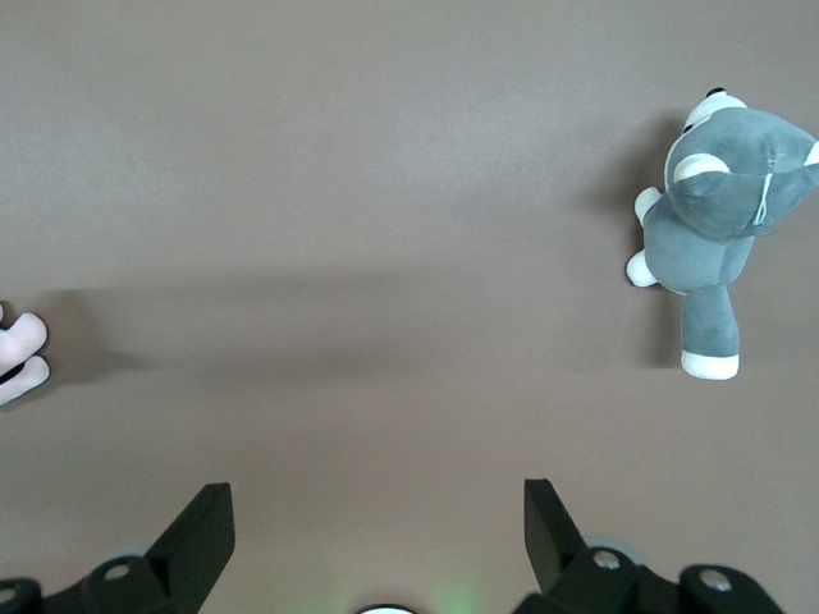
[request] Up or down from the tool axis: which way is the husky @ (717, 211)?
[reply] up
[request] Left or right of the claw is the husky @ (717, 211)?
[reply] right
